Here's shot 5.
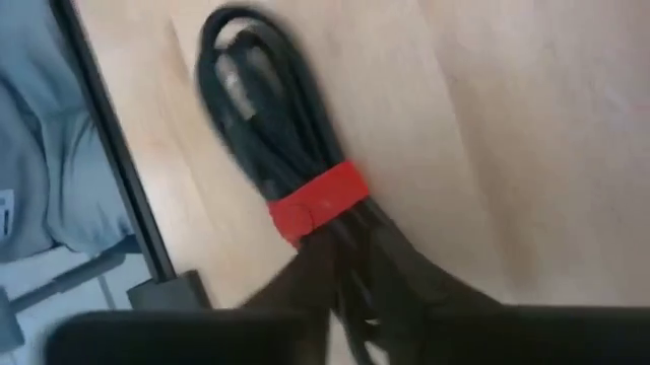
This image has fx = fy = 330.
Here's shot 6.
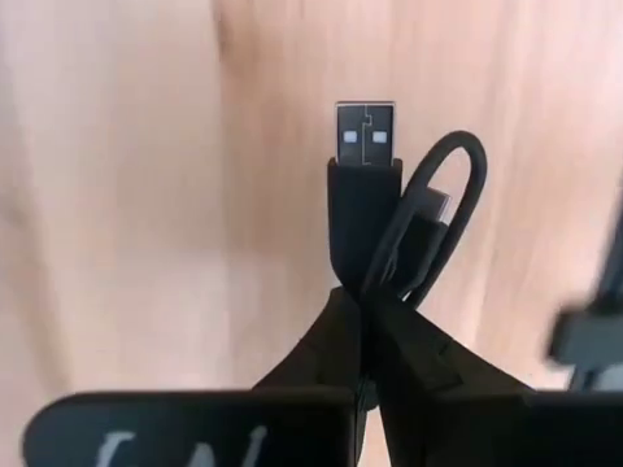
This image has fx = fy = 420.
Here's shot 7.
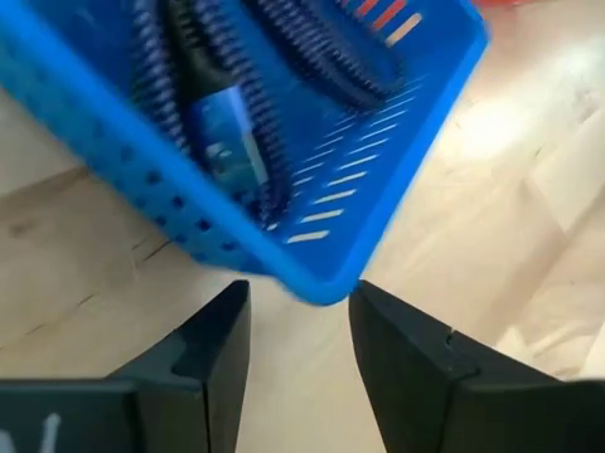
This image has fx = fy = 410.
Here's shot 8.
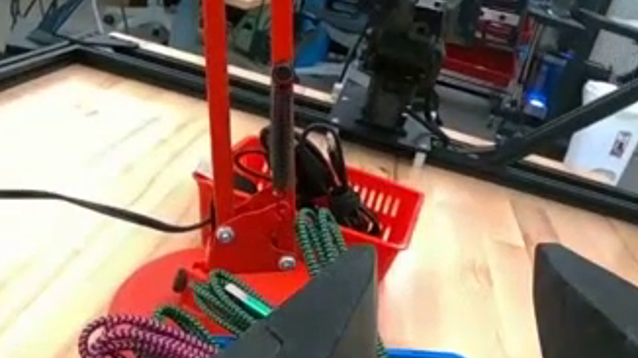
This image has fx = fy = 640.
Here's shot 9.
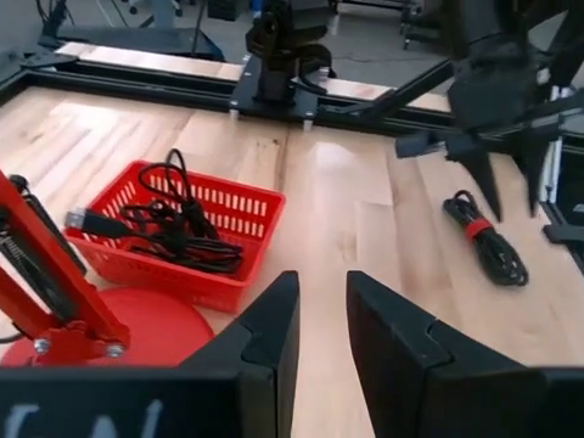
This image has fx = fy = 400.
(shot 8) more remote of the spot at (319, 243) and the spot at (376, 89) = spot at (376, 89)
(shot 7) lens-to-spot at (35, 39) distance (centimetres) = 6
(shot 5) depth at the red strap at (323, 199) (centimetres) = 10
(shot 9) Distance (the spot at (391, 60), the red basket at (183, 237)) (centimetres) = 304
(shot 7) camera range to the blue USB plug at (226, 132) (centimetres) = 9
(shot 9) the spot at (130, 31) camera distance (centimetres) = 120
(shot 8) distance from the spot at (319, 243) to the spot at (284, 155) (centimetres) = 5
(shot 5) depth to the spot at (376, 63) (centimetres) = 9
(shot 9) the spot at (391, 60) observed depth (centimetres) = 298
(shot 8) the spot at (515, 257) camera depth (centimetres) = 57
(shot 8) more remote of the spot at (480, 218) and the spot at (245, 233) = spot at (480, 218)
